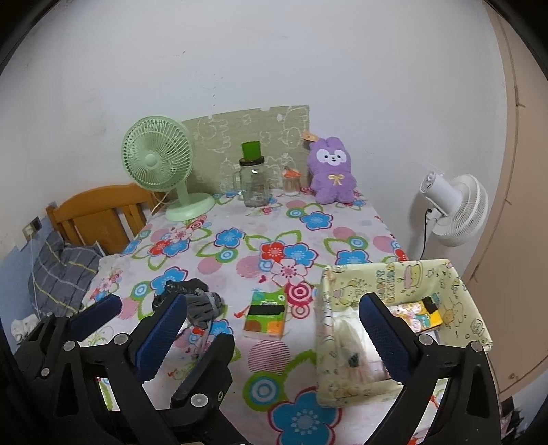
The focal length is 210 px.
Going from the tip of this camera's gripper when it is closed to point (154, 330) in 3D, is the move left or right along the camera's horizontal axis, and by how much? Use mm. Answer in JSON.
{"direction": "left", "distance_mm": 51}

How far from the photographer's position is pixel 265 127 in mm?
613

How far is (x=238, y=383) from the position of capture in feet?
0.71

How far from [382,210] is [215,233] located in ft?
2.09

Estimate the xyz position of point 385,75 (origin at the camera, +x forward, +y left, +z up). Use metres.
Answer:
(0.475, -0.378, 0.530)

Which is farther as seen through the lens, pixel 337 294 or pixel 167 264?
pixel 167 264

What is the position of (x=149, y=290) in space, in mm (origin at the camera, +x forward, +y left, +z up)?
(362, 246, -111)

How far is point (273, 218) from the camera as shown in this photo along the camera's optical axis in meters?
0.55

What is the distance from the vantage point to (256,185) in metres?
0.57

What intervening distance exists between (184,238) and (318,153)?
44.8 cm

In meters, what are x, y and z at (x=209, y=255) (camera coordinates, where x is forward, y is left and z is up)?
(0.443, 0.137, -0.044)

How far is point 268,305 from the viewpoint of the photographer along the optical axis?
0.961 feet

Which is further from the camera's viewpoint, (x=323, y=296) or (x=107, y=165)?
(x=107, y=165)

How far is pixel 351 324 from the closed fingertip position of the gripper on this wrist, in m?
0.16

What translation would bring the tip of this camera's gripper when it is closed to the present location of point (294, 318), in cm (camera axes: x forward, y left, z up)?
(16.8, -3.2, -8.8)

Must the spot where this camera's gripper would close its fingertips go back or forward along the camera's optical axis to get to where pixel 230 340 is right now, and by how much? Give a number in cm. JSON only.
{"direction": "back", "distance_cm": 3.1}

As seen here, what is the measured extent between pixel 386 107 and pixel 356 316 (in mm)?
674

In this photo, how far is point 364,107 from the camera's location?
0.55 meters

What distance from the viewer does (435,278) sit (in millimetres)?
234

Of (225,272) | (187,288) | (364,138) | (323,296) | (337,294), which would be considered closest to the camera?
(323,296)

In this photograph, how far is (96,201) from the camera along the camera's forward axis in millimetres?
706

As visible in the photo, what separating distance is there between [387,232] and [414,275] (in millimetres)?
240

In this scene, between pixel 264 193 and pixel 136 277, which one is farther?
pixel 264 193

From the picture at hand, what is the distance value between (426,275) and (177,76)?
82.4cm

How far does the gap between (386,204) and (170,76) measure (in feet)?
3.04

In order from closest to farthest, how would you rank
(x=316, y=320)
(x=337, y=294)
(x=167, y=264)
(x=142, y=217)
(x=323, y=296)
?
(x=323, y=296) < (x=337, y=294) < (x=316, y=320) < (x=167, y=264) < (x=142, y=217)

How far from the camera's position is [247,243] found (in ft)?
1.53
